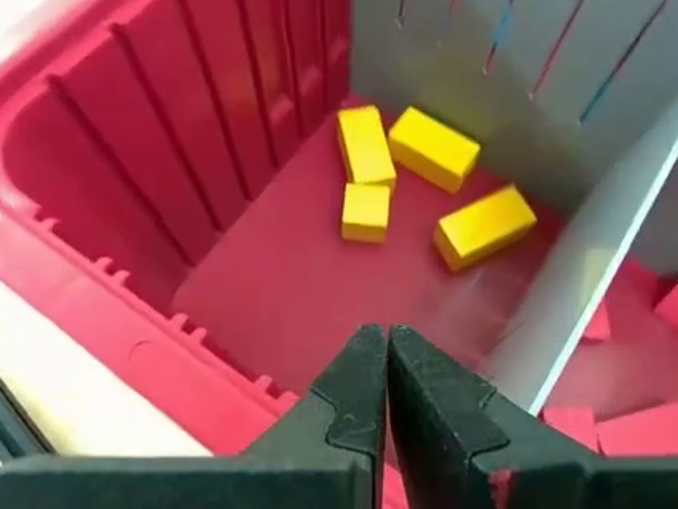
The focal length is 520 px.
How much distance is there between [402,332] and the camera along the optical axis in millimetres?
100

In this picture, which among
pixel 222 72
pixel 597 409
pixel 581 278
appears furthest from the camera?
pixel 597 409

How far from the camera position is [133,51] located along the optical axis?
0.691 feet

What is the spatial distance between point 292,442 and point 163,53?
0.694 feet

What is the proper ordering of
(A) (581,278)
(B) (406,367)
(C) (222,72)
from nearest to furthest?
(B) (406,367), (A) (581,278), (C) (222,72)

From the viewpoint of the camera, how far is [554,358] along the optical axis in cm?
16.2

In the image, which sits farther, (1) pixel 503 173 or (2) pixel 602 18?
(1) pixel 503 173

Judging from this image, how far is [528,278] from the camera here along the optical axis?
0.36 metres

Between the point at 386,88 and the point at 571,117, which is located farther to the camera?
the point at 386,88

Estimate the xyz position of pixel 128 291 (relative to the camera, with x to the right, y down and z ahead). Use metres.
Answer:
(-0.059, 0.010, 0.145)

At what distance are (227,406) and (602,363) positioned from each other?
295 mm

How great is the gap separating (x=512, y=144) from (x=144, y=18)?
0.817 ft

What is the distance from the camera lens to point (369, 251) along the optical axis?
0.37m

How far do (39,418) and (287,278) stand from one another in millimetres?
184

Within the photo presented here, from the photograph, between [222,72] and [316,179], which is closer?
[222,72]

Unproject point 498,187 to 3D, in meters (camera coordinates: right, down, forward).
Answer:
(0.120, -0.051, 0.391)

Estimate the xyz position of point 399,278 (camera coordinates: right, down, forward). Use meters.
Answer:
(0.043, 0.017, 0.366)

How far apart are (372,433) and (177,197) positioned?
0.26 m

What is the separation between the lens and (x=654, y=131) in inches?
9.86

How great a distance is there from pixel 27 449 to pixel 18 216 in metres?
0.22

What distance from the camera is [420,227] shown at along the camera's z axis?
1.248 ft

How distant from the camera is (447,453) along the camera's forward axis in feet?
0.21

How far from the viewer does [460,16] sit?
298mm
